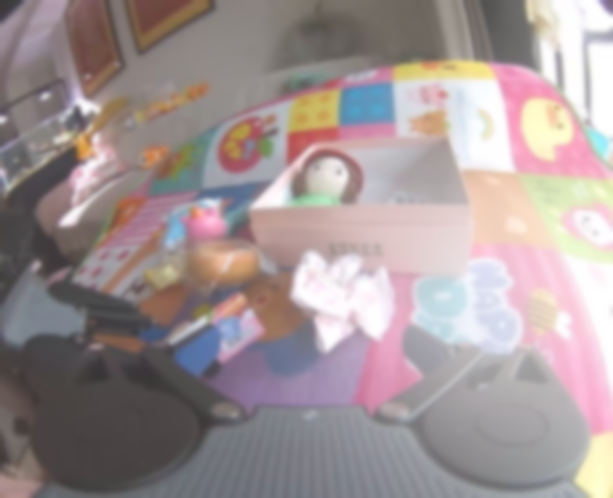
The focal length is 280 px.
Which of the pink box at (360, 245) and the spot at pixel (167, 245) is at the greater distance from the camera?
The spot at pixel (167, 245).

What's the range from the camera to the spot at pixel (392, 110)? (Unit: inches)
16.6in.

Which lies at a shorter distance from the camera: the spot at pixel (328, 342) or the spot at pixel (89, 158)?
The spot at pixel (328, 342).

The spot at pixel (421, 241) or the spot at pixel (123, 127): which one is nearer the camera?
The spot at pixel (421, 241).

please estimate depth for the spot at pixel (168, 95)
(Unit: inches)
56.2in.

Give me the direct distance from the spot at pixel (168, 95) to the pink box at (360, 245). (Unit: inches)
71.9in.

